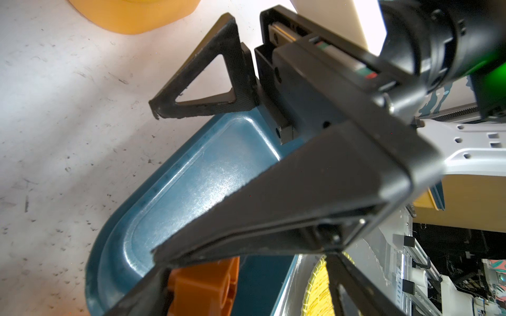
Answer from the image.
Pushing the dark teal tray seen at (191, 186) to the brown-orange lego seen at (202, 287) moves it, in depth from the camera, closer
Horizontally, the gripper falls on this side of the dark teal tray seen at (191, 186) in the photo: right
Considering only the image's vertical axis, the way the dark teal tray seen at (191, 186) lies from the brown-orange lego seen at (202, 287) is up.
